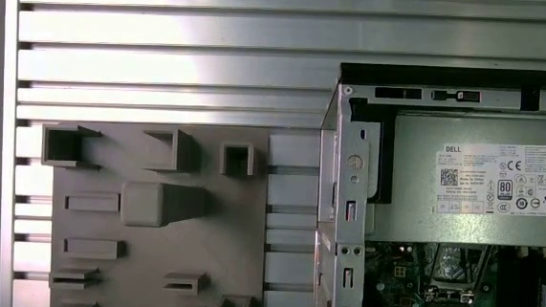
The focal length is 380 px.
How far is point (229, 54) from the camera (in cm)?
38.5
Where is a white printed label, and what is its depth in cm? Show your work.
Location: (516, 180)
Opposite edges: (499, 213), (500, 144)
Apparent span = √((500 − 499)² + (213 − 144)²) = 69 px
Physical span ≈ 4.1 cm
Distance from the camera = focal length × physical span ÷ apparent span = 380 × 4.1 ÷ 69 = 22.6 cm
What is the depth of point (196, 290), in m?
0.359
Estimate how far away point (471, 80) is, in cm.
21.4
